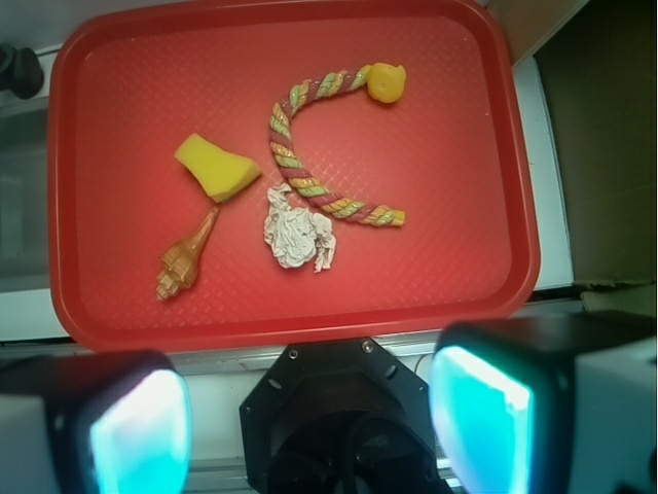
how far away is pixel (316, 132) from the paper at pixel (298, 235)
10.5 centimetres or so.
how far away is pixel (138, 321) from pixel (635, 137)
40.9 centimetres or so.
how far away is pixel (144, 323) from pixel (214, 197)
12.1 centimetres or so.
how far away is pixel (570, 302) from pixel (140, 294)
37.5 centimetres or so.
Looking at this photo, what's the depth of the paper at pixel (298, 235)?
Close to 24.3 centimetres.
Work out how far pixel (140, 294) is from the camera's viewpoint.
27.8 centimetres or so.
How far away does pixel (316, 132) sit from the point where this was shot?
I'd say 29.2 centimetres.
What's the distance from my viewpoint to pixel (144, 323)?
Looks like 27.7 centimetres.
